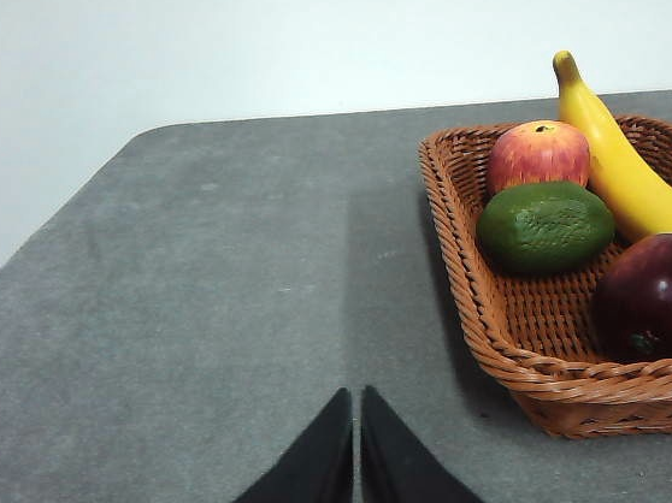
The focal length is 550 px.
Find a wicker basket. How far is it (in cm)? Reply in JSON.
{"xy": [525, 326], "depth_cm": 30.7}
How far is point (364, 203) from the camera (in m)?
0.480
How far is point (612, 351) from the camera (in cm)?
27.9
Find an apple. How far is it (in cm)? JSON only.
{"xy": [542, 151], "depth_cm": 36.3}
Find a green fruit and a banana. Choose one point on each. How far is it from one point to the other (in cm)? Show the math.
Green fruit: pixel (547, 226), depth ≈ 31.6 cm
Banana: pixel (646, 206), depth ≈ 34.2 cm
Difference across the image ≈ 7.2 cm
Depth difference = 34.2 - 31.6 = 2.6 cm
Distance = √(difference across the image² + depth difference²) = √(7.2² + 2.6²) = 7.7 cm
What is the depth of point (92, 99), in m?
0.684
